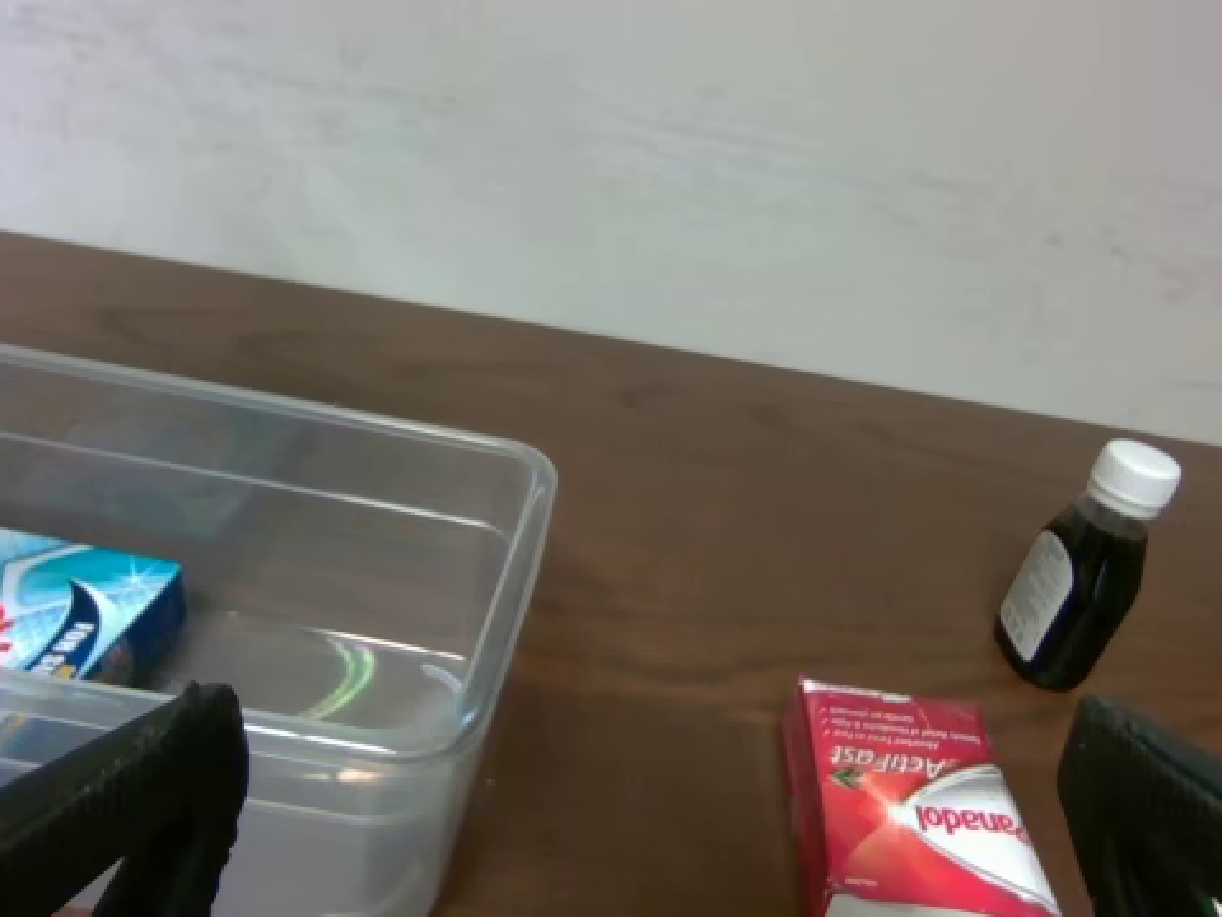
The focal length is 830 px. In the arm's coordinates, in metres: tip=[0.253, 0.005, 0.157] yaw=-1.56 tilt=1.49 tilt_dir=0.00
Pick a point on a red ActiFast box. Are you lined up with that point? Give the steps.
Red ActiFast box: pixel (910, 836)
Where the gripper would land if lowered vertically: below the picture
Gap right in the picture ≈ 0.095 m
Gap up in the picture ≈ 0.095 m
Picture right, in the arm's axes = (cos(yaw), sin(yaw)) = (cos(-1.56), sin(-1.56)) = (0.011, -1.000)
Picture up, in the arm's axes = (-sin(yaw), cos(yaw)) = (1.000, 0.011)
Move = gap right × picture right + gap up × picture up = 0.095 × (0.011, -1.000) + 0.095 × (1.000, 0.011) = (0.096, -0.094) m
Goal = tip + move = (0.253, 0.005) + (0.096, -0.094) = (0.349, -0.089) m
Length of the move = √(0.096² + (-0.094)²) = 0.134 m
Lined up (within 0.02 m)? 0.134 ≥ 0.02, so no
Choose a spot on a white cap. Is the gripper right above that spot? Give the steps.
White cap: pixel (1136, 472)
Where the gripper would land if lowered vertically: below the picture
Gap right in the picture ≈ 0.201 m
Gap up in the picture ≈ 0.217 m
Picture right, in the arm's axes = (cos(yaw), sin(yaw)) = (cos(-1.56), sin(-1.56)) = (0.011, -1.000)
Picture up, in the arm's axes = (-sin(yaw), cos(yaw)) = (1.000, 0.011)
Move = gap right × picture right + gap up × picture up = 0.201 × (0.011, -1.000) + 0.217 × (1.000, 0.011) = (0.219, -0.199) m
Goal = tip + move = (0.253, 0.005) + (0.219, -0.199) = (0.472, -0.194) m
Length of the move = √(0.219² + (-0.199)²) = 0.296 m
Lined up (within 0.02 m)? 0.296 ≥ 0.02, so no
